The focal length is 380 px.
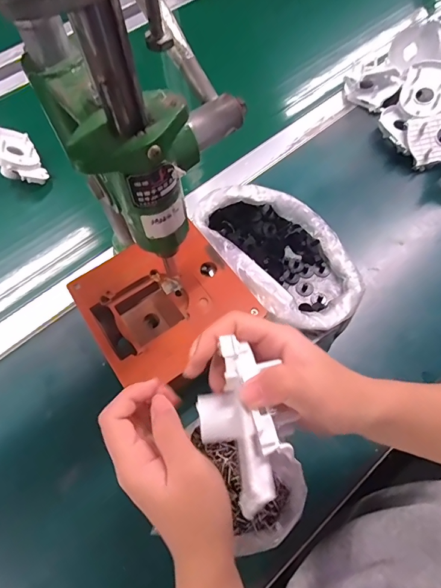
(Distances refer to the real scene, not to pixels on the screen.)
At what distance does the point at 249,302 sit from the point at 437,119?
0.388 m

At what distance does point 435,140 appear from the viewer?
513 mm

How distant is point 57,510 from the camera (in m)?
0.372

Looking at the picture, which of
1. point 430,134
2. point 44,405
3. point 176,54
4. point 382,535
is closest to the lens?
point 176,54

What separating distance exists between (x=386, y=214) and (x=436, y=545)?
0.375 metres

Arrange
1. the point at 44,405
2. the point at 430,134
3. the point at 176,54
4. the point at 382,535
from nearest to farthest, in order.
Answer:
the point at 176,54 < the point at 382,535 < the point at 44,405 < the point at 430,134

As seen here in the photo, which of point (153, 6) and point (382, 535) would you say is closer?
point (153, 6)

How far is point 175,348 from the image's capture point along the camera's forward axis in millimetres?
360

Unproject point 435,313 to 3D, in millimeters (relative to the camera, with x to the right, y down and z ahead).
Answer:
(251, 23, 443)

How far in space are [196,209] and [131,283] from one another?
120mm

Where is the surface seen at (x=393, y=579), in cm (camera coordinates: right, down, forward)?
(12.7, 20.9, 27.8)

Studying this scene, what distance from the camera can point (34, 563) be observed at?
35.3cm

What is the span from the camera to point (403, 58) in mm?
598

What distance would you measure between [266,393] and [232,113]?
0.655ft

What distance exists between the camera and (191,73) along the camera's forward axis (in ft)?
0.902

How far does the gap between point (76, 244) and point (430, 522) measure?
1.524 feet

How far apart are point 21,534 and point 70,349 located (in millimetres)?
182

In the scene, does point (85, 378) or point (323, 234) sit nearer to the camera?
point (85, 378)

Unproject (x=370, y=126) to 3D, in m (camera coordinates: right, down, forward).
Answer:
(0.225, -0.251, 0.572)

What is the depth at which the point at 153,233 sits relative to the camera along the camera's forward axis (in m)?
0.268

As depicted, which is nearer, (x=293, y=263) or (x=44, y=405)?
(x=44, y=405)

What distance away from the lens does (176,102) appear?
0.221m

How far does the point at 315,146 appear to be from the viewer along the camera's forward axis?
574mm
